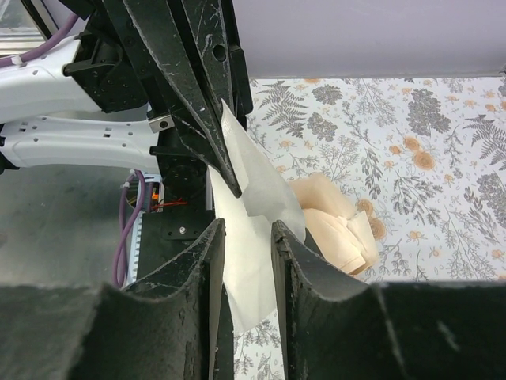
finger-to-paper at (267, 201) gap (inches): 1.6
